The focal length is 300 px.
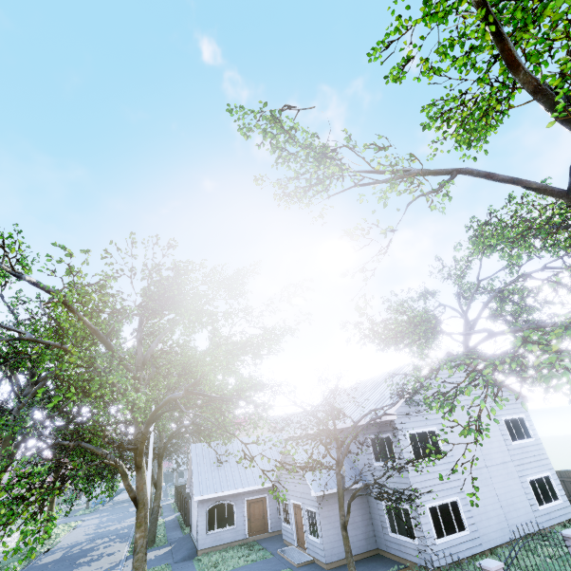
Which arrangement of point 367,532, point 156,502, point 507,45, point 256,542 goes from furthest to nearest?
point 156,502, point 256,542, point 367,532, point 507,45

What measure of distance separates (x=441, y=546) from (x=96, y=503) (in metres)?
64.6

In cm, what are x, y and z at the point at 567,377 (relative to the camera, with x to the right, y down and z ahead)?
(359, 118, 384)

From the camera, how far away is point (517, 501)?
15.1 meters

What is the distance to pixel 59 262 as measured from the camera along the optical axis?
319 inches

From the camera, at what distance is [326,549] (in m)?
14.5

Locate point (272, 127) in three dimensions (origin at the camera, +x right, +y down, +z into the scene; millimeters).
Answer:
(-374, -4578, 8879)

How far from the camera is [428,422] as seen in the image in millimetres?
15485

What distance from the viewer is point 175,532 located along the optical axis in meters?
26.2

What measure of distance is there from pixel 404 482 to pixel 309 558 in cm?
673

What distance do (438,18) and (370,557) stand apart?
21297 millimetres

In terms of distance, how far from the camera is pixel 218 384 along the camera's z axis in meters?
12.8

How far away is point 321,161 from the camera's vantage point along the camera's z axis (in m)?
10.1

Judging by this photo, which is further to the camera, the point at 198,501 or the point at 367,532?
the point at 198,501

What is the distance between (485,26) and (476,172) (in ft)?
11.1

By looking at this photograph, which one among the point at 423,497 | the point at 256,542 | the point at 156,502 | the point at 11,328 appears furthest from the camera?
the point at 156,502

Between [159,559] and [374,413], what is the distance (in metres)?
17.6

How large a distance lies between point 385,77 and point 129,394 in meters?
12.7

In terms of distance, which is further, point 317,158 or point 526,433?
point 526,433

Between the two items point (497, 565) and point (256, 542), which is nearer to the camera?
point (497, 565)

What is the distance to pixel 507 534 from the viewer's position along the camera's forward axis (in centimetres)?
1410

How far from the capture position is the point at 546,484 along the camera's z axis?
53.5 feet

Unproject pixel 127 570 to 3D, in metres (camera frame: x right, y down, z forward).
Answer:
(-9.89, 17.85, 18.72)
